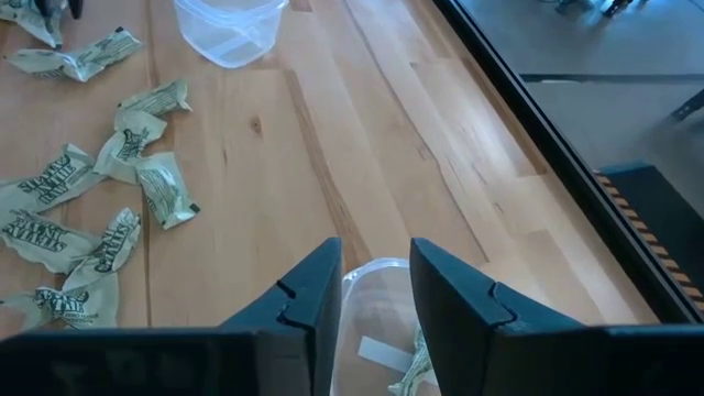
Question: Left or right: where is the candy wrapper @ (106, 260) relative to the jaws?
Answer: Left.

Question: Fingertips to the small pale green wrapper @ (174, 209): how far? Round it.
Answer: 17 centimetres.

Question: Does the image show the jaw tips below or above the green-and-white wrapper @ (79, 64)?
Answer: Below.

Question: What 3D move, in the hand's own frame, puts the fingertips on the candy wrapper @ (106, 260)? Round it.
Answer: Left: 15 centimetres, then down: 5 centimetres, then forward: 8 centimetres.

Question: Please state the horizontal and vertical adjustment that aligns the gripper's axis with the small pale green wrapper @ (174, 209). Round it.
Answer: Left: 12 centimetres, then down: 3 centimetres.

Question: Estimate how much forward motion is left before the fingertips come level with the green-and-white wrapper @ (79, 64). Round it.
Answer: 19 centimetres.

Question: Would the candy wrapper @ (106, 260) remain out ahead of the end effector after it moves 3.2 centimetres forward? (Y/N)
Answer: Y.

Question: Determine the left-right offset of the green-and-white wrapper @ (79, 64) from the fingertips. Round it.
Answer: Left: 21 centimetres.

